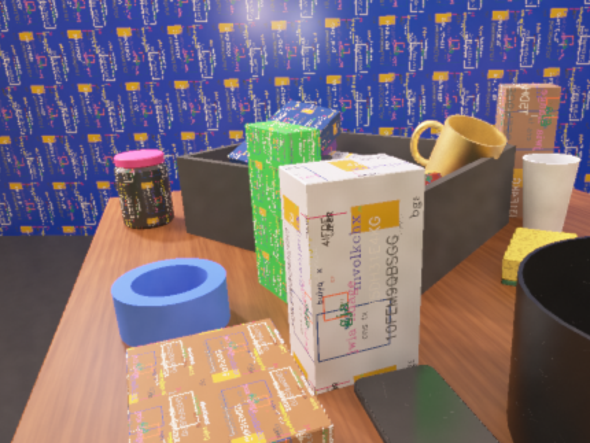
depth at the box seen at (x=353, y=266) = 37.9 centimetres
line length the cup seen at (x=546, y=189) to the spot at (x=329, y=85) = 230.4 centimetres
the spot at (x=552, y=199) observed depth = 66.4 centimetres
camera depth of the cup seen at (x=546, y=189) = 66.2 centimetres
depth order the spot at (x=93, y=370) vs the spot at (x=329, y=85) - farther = The spot at (x=329, y=85)
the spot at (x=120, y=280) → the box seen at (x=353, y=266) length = 26.6 centimetres
